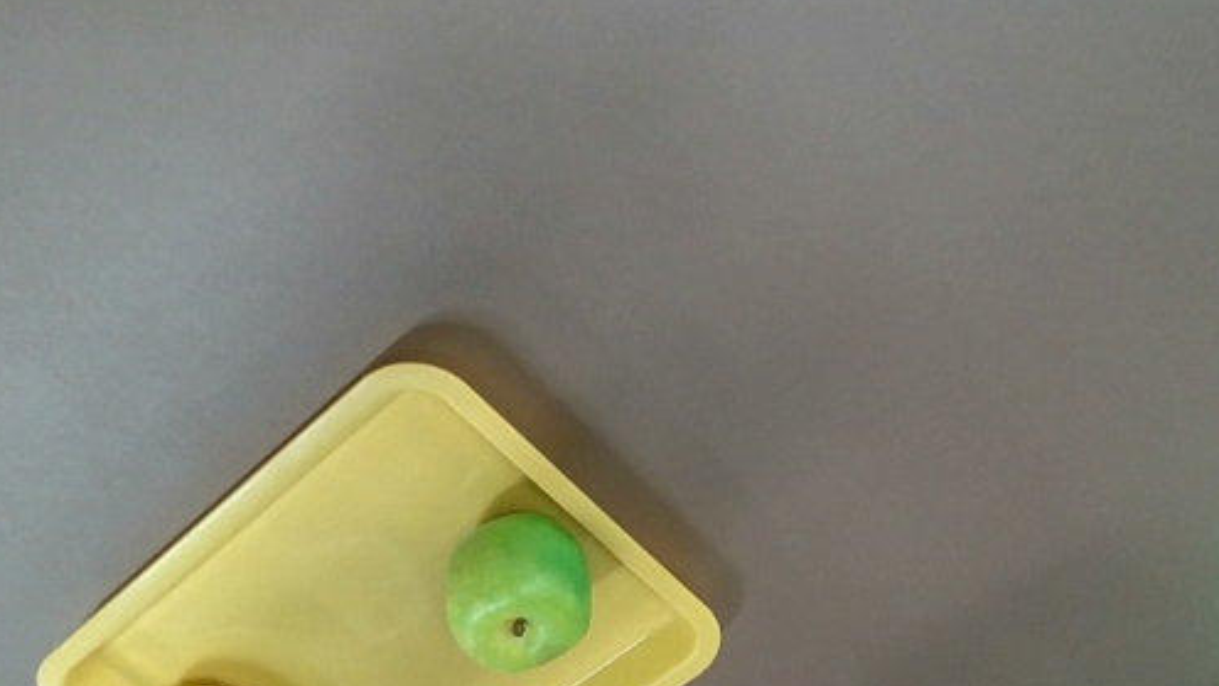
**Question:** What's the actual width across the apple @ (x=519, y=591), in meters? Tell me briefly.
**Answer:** Looks like 0.075m.

